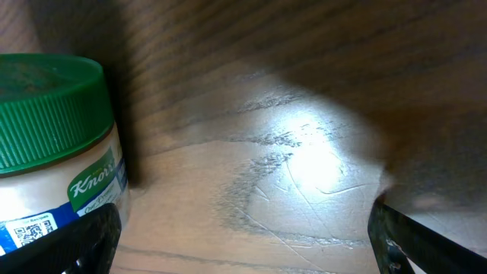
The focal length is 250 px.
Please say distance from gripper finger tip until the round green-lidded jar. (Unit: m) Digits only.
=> 0.066
